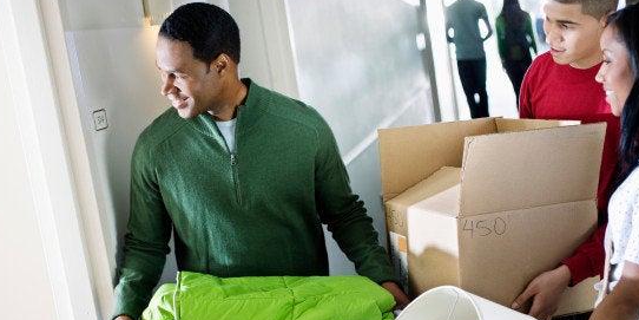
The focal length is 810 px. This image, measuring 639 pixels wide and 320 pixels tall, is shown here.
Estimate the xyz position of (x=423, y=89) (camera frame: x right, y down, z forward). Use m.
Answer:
(0.34, -0.23, 2.68)

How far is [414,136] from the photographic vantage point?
189 centimetres

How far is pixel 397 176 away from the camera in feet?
6.19

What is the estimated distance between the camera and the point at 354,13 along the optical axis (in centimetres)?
256

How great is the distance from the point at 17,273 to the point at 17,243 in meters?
0.08

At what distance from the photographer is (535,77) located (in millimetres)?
2033

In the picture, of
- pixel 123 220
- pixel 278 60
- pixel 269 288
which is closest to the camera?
pixel 269 288

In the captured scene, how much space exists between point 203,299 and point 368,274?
1.41 feet

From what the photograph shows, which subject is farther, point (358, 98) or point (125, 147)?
point (358, 98)

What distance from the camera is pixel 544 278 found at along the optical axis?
163cm

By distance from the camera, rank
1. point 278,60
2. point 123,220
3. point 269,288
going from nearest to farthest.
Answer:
point 269,288
point 123,220
point 278,60

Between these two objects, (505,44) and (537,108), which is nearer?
(537,108)

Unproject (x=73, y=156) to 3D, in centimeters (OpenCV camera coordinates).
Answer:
(-53, -1, 176)

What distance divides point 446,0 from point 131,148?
115cm

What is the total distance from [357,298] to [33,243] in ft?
3.08

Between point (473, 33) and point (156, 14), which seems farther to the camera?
point (473, 33)

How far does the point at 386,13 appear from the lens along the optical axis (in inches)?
103

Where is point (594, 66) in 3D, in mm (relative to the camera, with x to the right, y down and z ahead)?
(641, -217, 1890)

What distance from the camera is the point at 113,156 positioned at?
1.92 meters

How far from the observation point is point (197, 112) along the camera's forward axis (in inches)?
70.1

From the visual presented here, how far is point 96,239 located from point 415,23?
1.33 m

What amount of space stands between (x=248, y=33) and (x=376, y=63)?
0.46 meters

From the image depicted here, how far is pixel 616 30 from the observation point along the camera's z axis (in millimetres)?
1378
